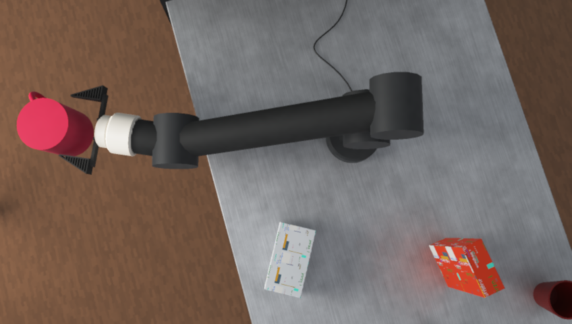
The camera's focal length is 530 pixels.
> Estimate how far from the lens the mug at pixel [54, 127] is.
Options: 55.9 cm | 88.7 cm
88.7 cm
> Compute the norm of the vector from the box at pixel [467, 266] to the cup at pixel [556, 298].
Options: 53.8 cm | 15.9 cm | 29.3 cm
29.3 cm
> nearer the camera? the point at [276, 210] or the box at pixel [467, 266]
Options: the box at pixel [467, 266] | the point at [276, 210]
the box at pixel [467, 266]
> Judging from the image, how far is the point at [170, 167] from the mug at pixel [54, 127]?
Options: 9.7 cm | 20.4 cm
20.4 cm
